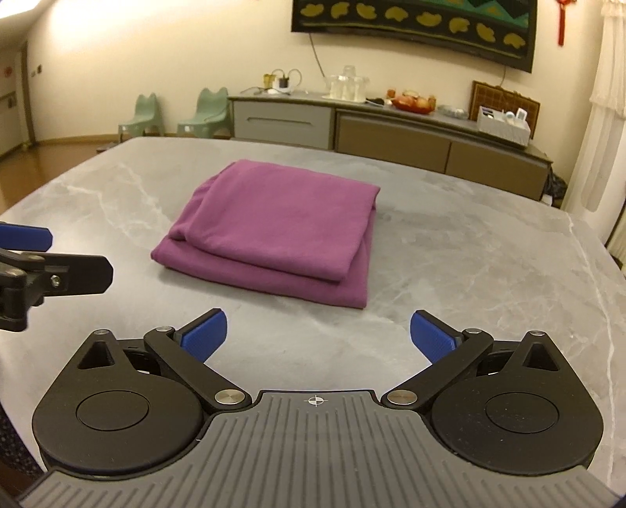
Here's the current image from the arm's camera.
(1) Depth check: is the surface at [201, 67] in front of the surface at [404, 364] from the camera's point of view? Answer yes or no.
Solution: no
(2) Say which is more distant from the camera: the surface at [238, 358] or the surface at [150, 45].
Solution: the surface at [150, 45]
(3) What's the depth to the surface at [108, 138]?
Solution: 2.19 metres
